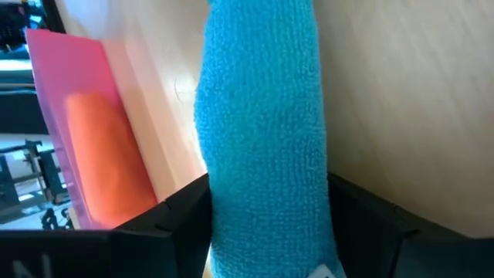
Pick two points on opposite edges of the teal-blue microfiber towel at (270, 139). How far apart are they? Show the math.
True size ~ 4.4 cm
Edge pixels: (201, 147), (325, 133)
Apparent size = sqrt((325 - 201)**2 + (147 - 133)**2) = 125 px
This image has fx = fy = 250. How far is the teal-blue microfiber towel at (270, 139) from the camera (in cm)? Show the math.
Distance = focal length * true size / apparent size = 250 * 4.4 / 125 = 8.8 cm
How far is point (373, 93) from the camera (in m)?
0.082
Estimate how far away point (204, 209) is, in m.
0.082
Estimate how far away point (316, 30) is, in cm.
8.7
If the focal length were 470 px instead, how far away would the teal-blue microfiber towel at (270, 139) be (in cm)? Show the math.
Distance = focal length * true size / apparent size = 470 * 4.4 / 125 = 16.5 cm
